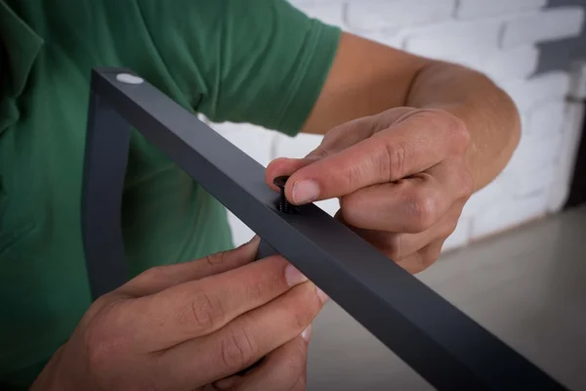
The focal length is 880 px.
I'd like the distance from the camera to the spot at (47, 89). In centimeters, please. 58.0
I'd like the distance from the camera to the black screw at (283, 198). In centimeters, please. 41.7
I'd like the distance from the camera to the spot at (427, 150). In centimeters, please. 46.5
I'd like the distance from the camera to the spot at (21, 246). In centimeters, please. 59.6
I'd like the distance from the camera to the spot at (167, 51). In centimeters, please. 61.5
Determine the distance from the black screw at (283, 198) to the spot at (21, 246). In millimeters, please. 256
